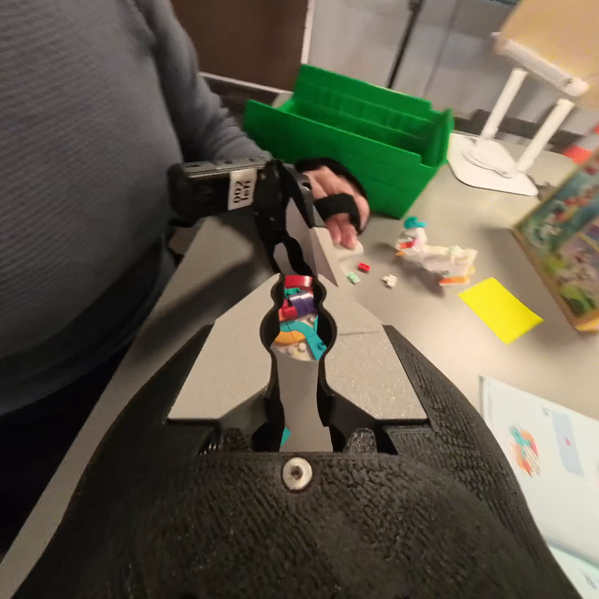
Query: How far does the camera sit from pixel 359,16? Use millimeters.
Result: 1976
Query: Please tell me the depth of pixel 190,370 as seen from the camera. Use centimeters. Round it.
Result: 8
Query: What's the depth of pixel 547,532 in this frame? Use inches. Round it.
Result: 8
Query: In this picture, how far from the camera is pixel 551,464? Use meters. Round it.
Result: 0.23
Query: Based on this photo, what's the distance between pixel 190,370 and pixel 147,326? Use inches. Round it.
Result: 9
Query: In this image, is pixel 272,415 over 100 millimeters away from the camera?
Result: Yes
